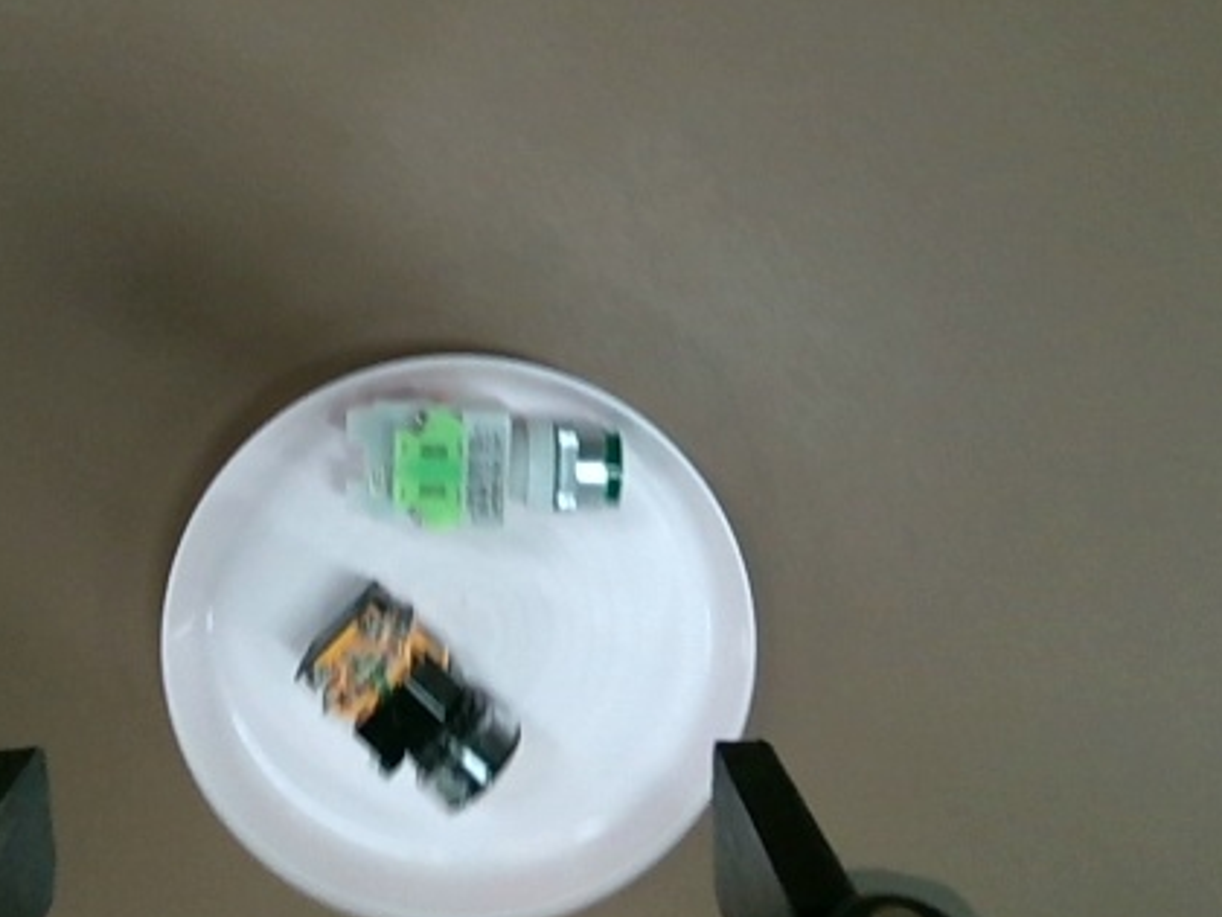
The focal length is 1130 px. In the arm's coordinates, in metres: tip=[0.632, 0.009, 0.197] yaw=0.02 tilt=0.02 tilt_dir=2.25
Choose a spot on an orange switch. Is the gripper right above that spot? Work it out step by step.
Orange switch: pixel (405, 688)
Going straight down, the gripper lands at: (419, 498)
Error right in the picture ≈ -0.005 m
Error up in the picture ≈ -0.058 m
Picture right, in the arm's axes = (cos(yaw), sin(yaw)) = (cos(0.02), sin(0.02)) = (1.000, 0.020)
Picture up, in the arm's axes = (-sin(yaw), cos(yaw)) = (-0.020, 1.000)
Move = error right * picture right + error up * picture up = -0.005 * (1.000, 0.020) + (-0.058) * (-0.020, 1.000) = (-0.004, -0.058) m
New position = tip + move = (0.632, 0.009) + (-0.004, -0.058) = (0.628, -0.049) m
Distance to move = sqrt((-0.004)^2 + (-0.058)^2) = 0.058 m
Lined up (within 0.02 m)? 0.058 >= 0.02, so no
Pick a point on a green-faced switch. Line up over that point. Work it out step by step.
Green-faced switch: pixel (478, 470)
Going straight down, the gripper lands at: (419, 498)
Error right in the picture ≈ 0.018 m
Error up in the picture ≈ 0.009 m
Picture right, in the arm's axes = (cos(yaw), sin(yaw)) = (cos(0.02), sin(0.02)) = (1.000, 0.020)
Picture up, in the arm's axes = (-sin(yaw), cos(yaw)) = (-0.020, 1.000)
Move = error right * picture right + error up * picture up = 0.018 * (1.000, 0.020) + 0.009 * (-0.020, 1.000) = (0.018, 0.009) m
New position = tip + move = (0.632, 0.009) + (0.018, 0.009) = (0.650, 0.018) m
Distance to move = sqrt(0.018^2 + 0.009^2) = 0.02012 m
Lined up already (within 0.02 m)? 0.02012 >= 0.02, so no
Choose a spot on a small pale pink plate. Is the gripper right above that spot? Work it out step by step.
Small pale pink plate: pixel (638, 671)
Going straight down, the gripper lands at: (419, 498)
Error right in the picture ≈ 0.069 m
Error up in the picture ≈ -0.063 m
Picture right, in the arm's axes = (cos(yaw), sin(yaw)) = (cos(0.02), sin(0.02)) = (1.000, 0.020)
Picture up, in the arm's axes = (-sin(yaw), cos(yaw)) = (-0.020, 1.000)
Move = error right * picture right + error up * picture up = 0.069 * (1.000, 0.020) + (-0.063) * (-0.020, 1.000) = (0.070, -0.062) m
New position = tip + move = (0.632, 0.009) + (0.070, -0.062) = (0.702, -0.053) m
Distance to move = sqrt(0.070^2 + (-0.062)^2) = 0.094 m
Lined up (within 0.02 m)? 0.094 >= 0.02, so no
